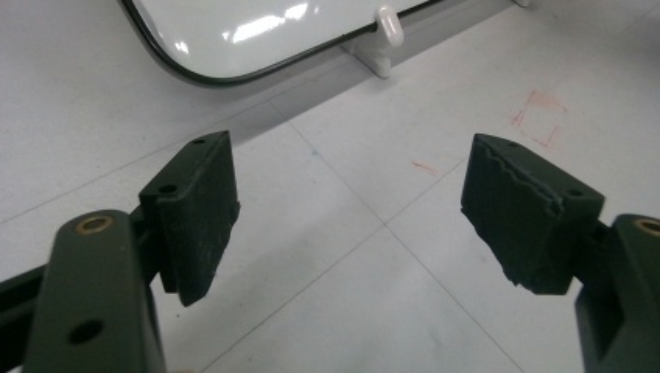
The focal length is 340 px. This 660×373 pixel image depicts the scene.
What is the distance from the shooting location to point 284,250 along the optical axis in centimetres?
14.1

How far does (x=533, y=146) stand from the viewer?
0.647ft

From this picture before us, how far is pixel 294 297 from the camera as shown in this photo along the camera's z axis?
0.132 m

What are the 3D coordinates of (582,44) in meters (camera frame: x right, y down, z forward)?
(0.200, -0.113, 0.265)

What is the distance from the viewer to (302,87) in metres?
0.193

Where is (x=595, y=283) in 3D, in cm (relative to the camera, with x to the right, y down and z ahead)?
(5.5, 2.0, 7.0)

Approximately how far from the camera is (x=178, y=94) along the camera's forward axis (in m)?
0.178

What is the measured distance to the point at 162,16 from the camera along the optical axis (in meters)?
0.129

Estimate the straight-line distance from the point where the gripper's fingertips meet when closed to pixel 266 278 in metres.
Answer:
0.057

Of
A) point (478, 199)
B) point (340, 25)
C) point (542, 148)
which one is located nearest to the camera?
point (478, 199)

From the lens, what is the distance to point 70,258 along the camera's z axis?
0.200 feet

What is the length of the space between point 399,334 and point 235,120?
0.126 metres

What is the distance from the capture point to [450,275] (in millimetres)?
146

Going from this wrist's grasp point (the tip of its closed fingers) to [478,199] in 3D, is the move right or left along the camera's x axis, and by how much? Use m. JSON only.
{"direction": "right", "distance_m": 0.039}

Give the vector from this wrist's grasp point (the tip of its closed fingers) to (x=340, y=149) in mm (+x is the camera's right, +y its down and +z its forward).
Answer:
(0, -14, 66)

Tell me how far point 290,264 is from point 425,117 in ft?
0.383

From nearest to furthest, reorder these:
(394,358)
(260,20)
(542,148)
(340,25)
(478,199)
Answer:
(478,199) < (394,358) < (260,20) < (340,25) < (542,148)

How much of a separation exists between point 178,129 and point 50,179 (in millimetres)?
56

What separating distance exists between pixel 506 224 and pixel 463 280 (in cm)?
6.7

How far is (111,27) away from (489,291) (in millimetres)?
248

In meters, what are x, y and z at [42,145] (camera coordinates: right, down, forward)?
(-0.129, -0.019, 0.150)

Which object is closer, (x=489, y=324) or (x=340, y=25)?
(x=489, y=324)

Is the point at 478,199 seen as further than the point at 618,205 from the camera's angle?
No

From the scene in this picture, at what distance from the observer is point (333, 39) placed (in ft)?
0.559

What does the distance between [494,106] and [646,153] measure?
0.327 feet

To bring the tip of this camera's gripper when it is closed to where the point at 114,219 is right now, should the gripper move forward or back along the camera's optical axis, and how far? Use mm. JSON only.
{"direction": "back", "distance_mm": 36}

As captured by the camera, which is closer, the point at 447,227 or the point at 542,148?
the point at 447,227
